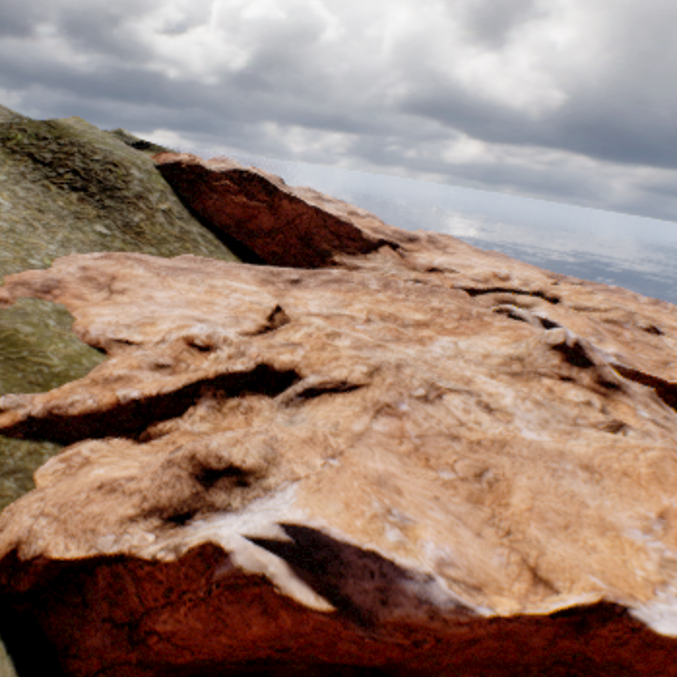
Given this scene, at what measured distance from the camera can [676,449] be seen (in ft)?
99.7

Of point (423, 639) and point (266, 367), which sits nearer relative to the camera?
point (423, 639)

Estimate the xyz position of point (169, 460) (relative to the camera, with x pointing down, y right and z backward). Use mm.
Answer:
(3863, -5586, -20424)

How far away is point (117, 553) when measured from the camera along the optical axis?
18.1m

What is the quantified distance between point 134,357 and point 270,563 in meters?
14.6

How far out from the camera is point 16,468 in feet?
73.4

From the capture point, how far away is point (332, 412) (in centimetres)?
2639

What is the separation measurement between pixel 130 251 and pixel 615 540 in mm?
35107

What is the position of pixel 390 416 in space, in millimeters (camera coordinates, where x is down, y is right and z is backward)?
(3002, 1931, -27360)

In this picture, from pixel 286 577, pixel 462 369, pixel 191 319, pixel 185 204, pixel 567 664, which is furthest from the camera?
pixel 185 204

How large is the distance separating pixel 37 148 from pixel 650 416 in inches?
1937

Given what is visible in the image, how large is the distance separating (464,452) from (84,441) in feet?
50.4

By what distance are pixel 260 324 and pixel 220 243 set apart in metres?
22.2

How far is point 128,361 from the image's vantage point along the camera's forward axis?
1112 inches

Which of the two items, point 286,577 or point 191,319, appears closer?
point 286,577

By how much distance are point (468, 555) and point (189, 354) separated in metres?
14.9

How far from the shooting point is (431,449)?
2700 cm

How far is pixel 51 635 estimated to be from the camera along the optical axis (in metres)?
18.3

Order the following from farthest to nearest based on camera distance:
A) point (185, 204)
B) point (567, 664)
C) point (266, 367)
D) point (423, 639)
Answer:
1. point (185, 204)
2. point (266, 367)
3. point (567, 664)
4. point (423, 639)

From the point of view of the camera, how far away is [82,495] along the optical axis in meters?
20.0

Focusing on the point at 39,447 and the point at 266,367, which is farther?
the point at 266,367

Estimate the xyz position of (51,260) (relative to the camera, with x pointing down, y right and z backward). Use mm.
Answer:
(-4917, -18518, -37353)

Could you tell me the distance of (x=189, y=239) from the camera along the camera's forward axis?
52117mm
